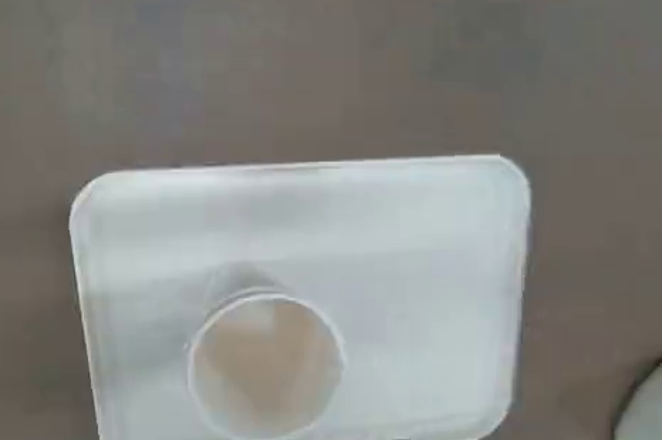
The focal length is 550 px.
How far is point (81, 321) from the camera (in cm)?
36.1
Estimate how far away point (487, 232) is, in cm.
38.7
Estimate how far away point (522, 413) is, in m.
0.436
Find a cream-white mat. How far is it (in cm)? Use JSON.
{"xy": [415, 260], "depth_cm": 38.4}
